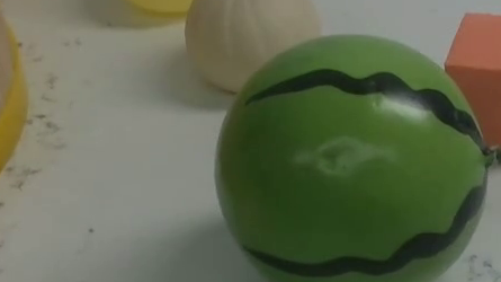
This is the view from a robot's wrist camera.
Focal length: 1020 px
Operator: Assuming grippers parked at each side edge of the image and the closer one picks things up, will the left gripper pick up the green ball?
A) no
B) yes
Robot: A)
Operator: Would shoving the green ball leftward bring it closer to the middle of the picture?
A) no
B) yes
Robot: B)
